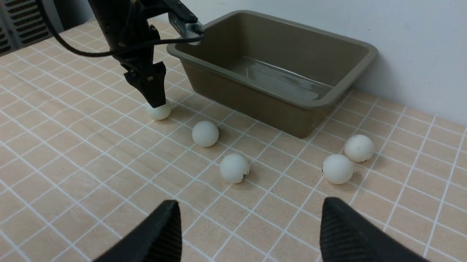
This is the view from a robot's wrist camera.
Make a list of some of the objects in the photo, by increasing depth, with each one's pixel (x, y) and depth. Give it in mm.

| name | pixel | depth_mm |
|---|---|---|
| white ball | [336, 169] | 427 |
| white ball | [234, 167] | 430 |
| white ball | [359, 148] | 455 |
| white ball | [205, 134] | 484 |
| brown plastic bin | [286, 76] | 657 |

